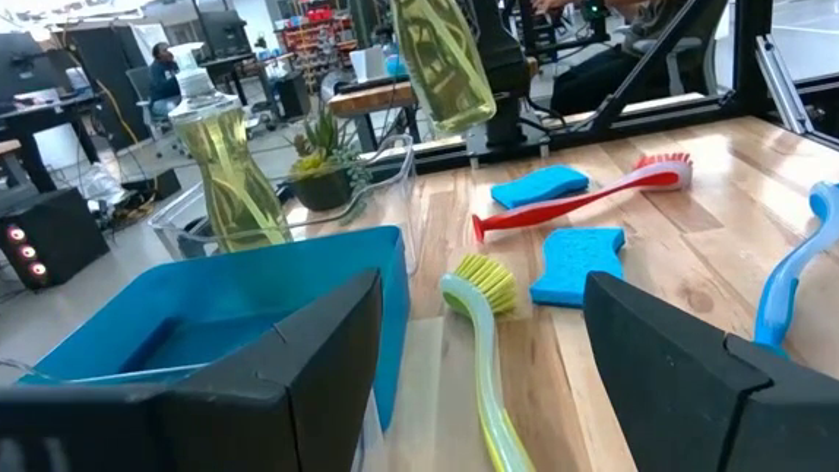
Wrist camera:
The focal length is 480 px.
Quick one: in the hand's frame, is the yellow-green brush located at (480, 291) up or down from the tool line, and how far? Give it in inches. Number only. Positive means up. -5.3
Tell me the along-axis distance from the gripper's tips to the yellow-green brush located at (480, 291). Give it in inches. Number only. 9.6
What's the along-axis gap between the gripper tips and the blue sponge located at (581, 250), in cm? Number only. 30.3
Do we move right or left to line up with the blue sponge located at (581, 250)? right
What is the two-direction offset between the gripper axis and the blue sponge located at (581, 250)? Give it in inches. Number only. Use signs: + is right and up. [4.3, -5.0]
